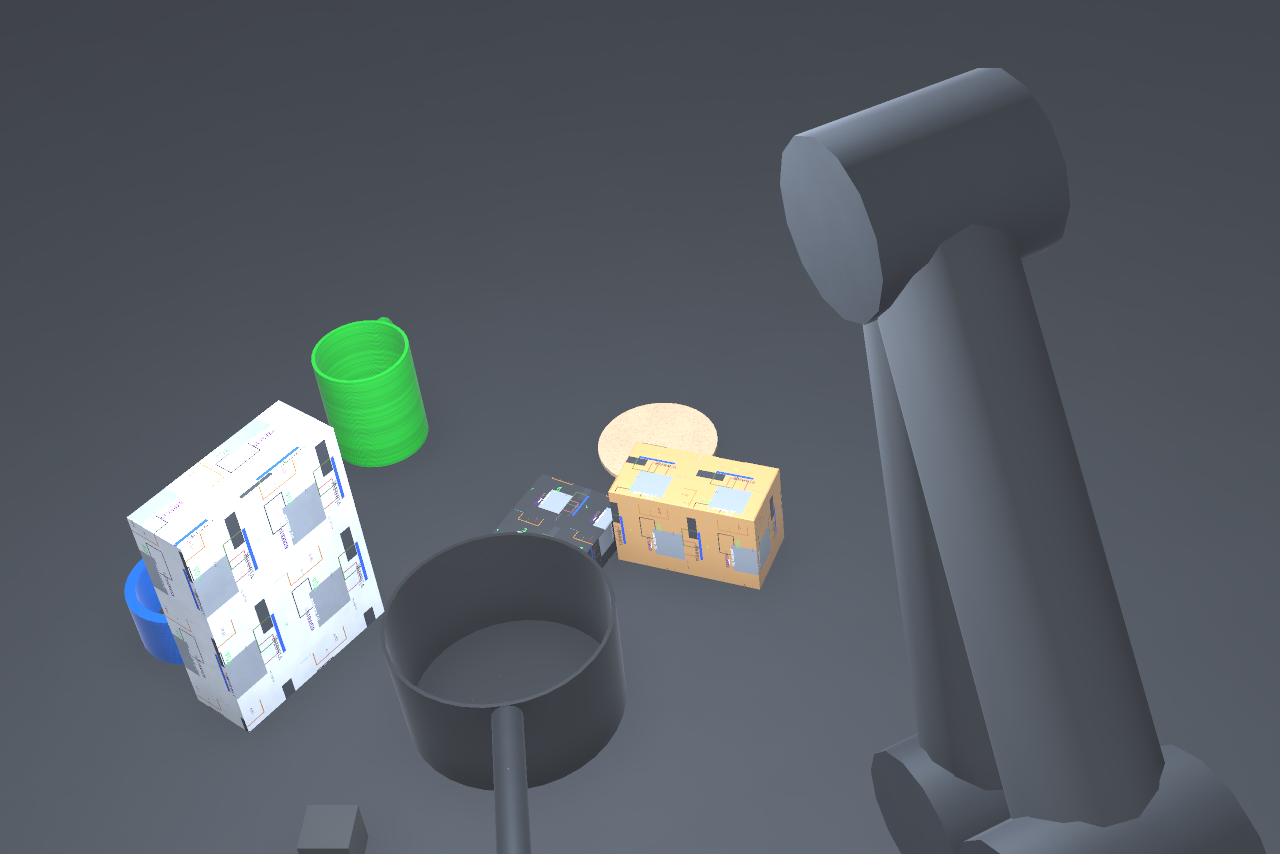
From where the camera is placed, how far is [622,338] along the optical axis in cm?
173.0

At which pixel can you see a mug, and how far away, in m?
(377,403), 1.587 m

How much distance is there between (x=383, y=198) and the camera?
1943 mm

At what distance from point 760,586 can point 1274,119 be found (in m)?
0.802

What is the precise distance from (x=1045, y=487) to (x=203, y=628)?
732 millimetres

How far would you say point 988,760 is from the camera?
1.021 m

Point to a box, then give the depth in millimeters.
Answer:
[697,514], 1445 millimeters

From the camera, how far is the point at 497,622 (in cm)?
147.1

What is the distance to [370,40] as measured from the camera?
7.193ft

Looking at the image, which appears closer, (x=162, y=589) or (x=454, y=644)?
(x=162, y=589)

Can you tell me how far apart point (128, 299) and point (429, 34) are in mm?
535

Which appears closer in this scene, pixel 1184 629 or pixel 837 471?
pixel 1184 629

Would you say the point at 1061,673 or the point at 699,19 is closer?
the point at 1061,673

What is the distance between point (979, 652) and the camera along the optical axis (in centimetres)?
82.8

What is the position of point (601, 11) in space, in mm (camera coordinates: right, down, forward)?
(-45, -481, 2188)

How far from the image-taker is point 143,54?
222.3 centimetres

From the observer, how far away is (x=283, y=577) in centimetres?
138.7

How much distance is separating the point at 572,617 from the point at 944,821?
0.487 metres

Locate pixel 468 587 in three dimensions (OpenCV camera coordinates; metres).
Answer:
(-0.131, 0.122, 1.440)
